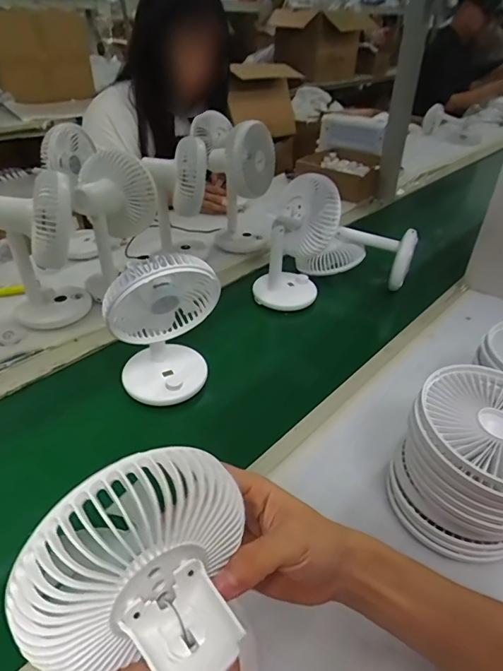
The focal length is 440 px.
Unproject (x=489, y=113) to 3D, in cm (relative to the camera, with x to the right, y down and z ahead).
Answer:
(104.6, -97.8, 193.8)

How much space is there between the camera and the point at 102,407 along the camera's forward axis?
580 mm

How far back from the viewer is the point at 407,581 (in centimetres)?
30.4

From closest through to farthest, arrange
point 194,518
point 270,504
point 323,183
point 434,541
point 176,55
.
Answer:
point 194,518 < point 270,504 < point 434,541 < point 323,183 < point 176,55

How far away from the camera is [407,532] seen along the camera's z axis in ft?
1.394

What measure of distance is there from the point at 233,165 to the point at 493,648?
732 millimetres

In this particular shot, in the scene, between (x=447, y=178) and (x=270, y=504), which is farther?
(x=447, y=178)

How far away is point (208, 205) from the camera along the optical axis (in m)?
1.063

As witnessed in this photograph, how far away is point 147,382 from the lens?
0.577m

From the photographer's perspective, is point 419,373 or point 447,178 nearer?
point 419,373

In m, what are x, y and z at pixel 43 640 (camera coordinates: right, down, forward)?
(-0.099, 0.146, 0.210)

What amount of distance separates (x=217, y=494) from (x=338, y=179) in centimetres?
105.8

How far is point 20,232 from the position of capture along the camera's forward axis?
0.613 meters

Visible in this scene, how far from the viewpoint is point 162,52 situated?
1.022 metres

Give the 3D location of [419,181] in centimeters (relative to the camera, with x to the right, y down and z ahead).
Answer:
(52.0, -47.7, 135.9)

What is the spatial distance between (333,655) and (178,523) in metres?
0.215

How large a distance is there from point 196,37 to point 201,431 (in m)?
0.866

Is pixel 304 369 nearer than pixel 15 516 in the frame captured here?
No

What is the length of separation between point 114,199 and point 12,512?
17.77 inches

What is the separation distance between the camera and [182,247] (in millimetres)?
859

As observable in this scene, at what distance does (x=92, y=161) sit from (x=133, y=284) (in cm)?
33.6

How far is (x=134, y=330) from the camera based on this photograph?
21.38 inches

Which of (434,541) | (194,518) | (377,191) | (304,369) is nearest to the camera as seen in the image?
(194,518)
